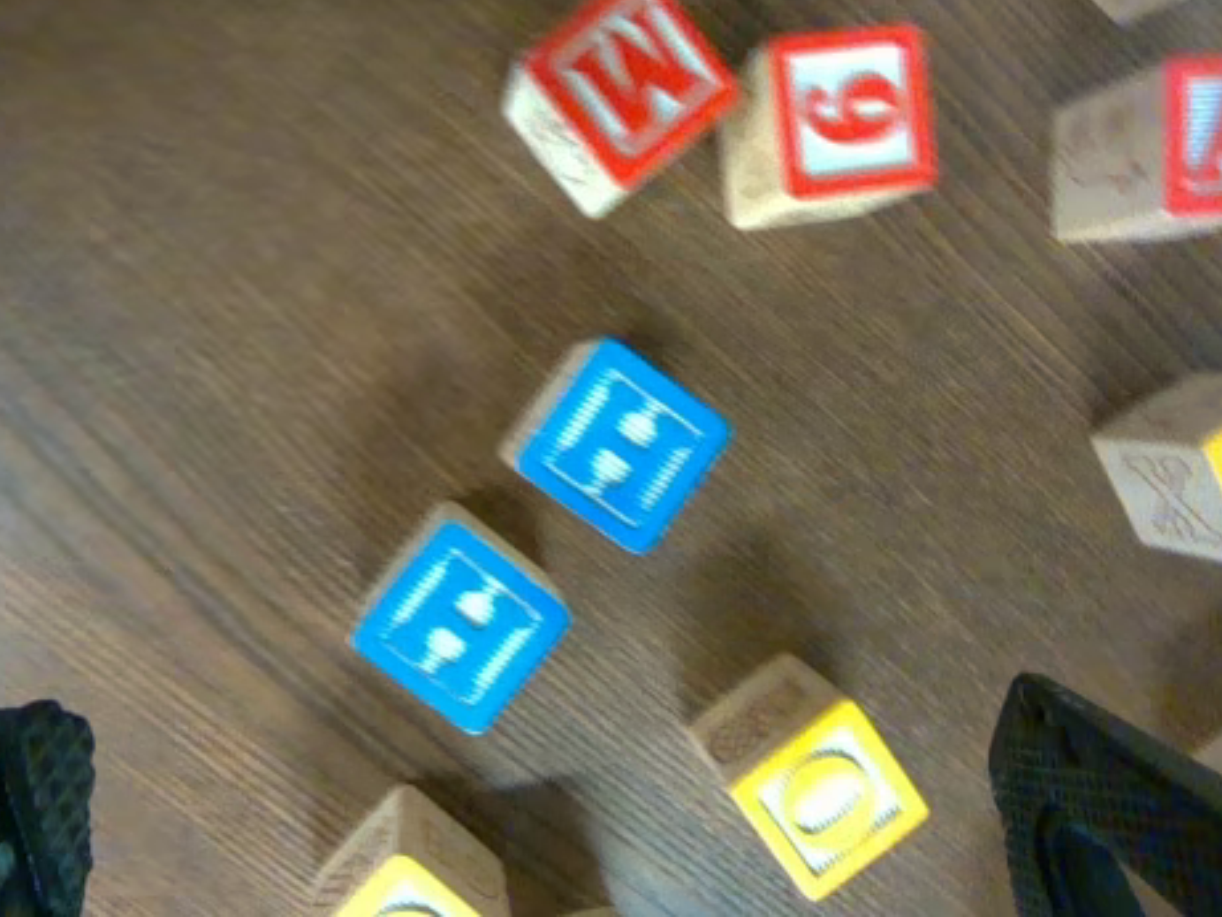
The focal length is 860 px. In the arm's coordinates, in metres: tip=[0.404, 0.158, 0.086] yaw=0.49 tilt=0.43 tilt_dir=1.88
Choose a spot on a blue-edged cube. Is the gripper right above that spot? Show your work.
Blue-edged cube: at (465, 624)
Spot straight below the gripper: (480, 612)
Error right in the picture ≈ -0.003 m
Error up in the picture ≈ -0.002 m
Picture right, in the arm's axes = (cos(yaw), sin(yaw)) = (cos(0.49), sin(0.49)) = (0.882, 0.471)
Picture up, in the arm's axes = (-sin(yaw), cos(yaw)) = (-0.471, 0.882)
Move = error right * picture right + error up * picture up = -0.003 * (0.882, 0.471) + (-0.002) * (-0.471, 0.882) = (-0.002, -0.003) m
Target = tip + move = (0.404, 0.158) + (-0.002, -0.003) = (0.402, 0.155) m
Length of the move = sqrt((-0.002)^2 + (-0.003)^2) = 0.004 m
Lined up (within 0.02 m)? 0.004 < 0.02, so yes
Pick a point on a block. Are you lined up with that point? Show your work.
Block: at (616, 441)
Spot straight below the gripper: (480, 612)
Error right in the picture ≈ 0.024 m
Error up in the picture ≈ 0.032 m
Picture right, in the arm's axes = (cos(yaw), sin(yaw)) = (cos(0.49), sin(0.49)) = (0.882, 0.471)
Picture up, in the arm's axes = (-sin(yaw), cos(yaw)) = (-0.471, 0.882)
Move = error right * picture right + error up * picture up = 0.024 * (0.882, 0.471) + 0.032 * (-0.471, 0.882) = (0.006, 0.040) m
Target = tip + move = (0.404, 0.158) + (0.006, 0.040) = (0.410, 0.198) m
Length of the move = sqrt(0.006^2 + 0.040^2) = 0.040 m
Lined up (within 0.02 m)? 0.040 >= 0.02, so no
